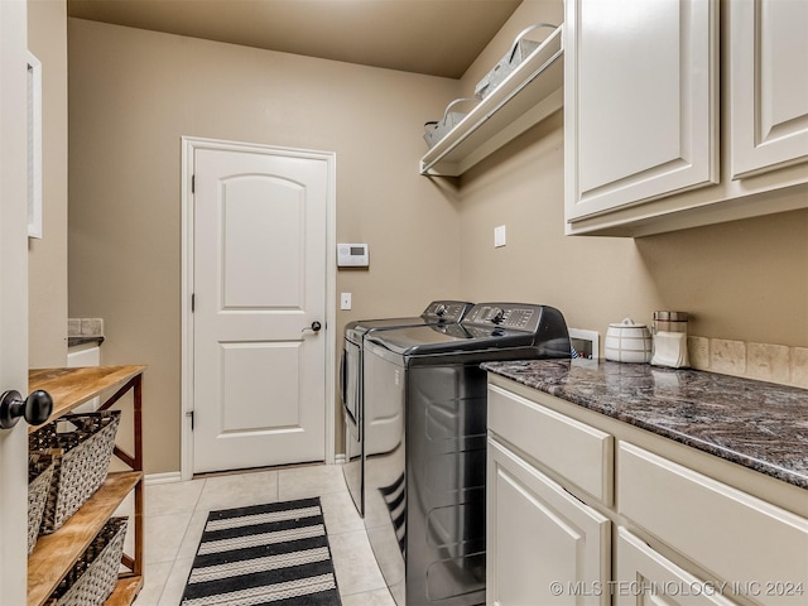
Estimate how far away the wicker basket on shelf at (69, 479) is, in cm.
130.6
